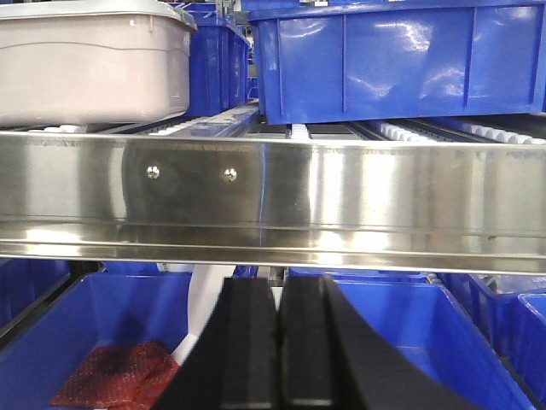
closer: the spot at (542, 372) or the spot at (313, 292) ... spot at (313, 292)
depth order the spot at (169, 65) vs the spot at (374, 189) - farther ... spot at (169, 65)
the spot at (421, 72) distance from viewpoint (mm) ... 627
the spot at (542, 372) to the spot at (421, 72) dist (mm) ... 593
